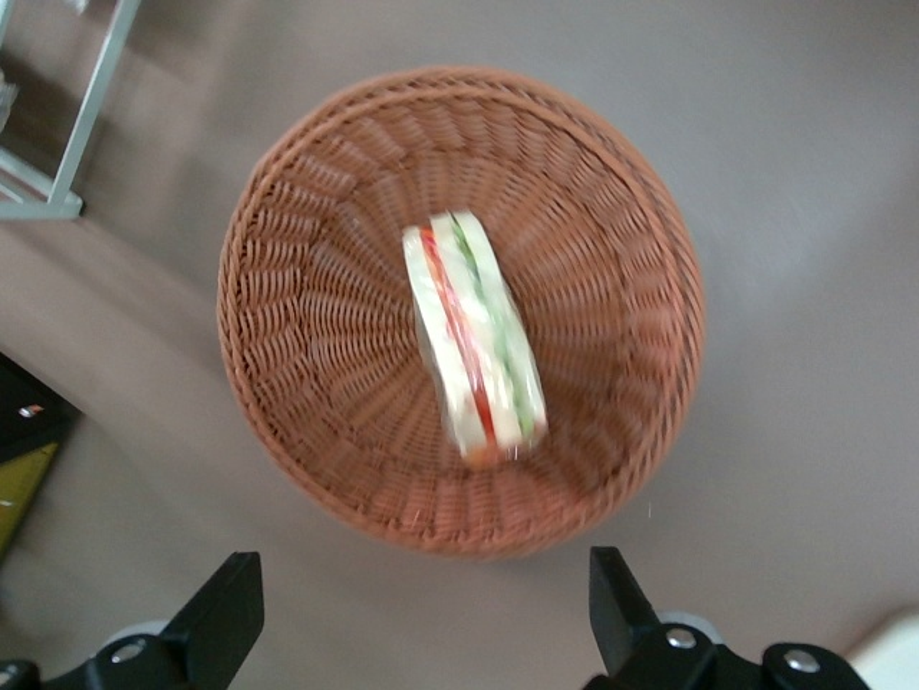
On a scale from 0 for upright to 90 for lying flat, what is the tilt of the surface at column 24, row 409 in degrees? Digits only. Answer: 2
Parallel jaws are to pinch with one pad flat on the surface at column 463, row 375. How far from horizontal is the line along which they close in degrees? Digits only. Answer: 52
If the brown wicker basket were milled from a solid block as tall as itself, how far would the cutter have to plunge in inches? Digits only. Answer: 1.7
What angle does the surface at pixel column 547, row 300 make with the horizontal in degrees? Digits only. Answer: 3
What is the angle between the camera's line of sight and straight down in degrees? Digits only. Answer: 15
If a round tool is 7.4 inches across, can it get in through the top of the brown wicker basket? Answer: Yes
